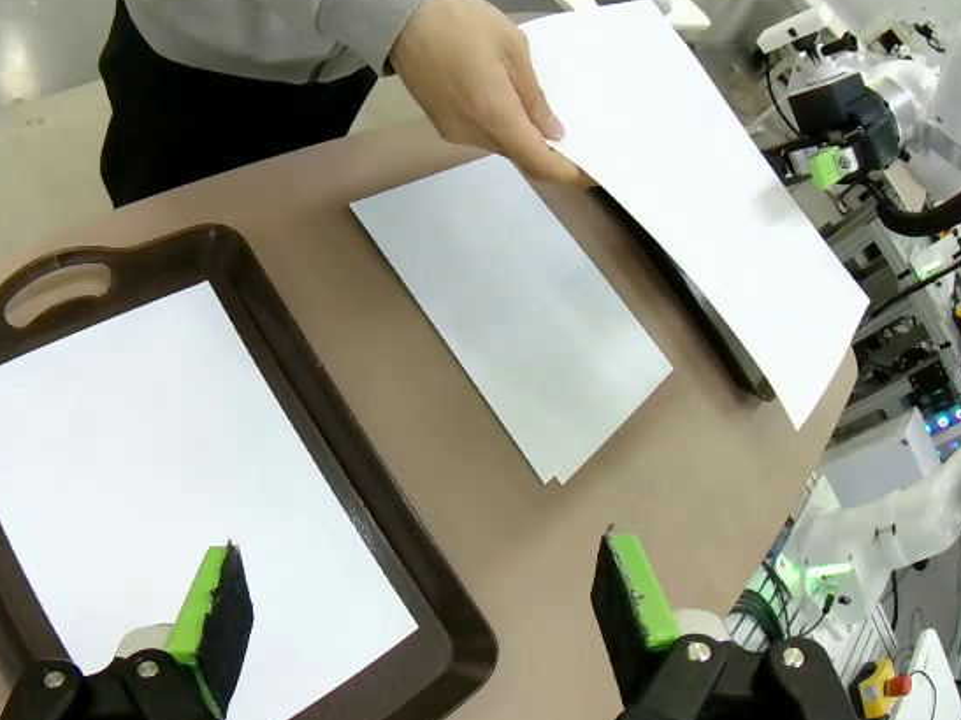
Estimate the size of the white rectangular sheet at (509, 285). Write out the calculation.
Real size: about 30.0 cm
Endpoints: (433, 176), (612, 432)
Size in the image = sqrt((612 - 433)^2 + (432 - 176)^2) = 312 px
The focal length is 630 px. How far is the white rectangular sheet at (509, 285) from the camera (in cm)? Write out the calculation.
Distance = focal length * real size / size in the image = 630 * 30.0 / 312 = 60.6 cm
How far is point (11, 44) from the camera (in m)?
1.507
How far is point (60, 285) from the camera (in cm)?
41.3
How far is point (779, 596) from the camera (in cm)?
75.2
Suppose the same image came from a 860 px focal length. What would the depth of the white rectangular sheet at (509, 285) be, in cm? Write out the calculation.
Distance = focal length * real size / size in the image = 860 * 30.0 / 312 = 82.7 cm
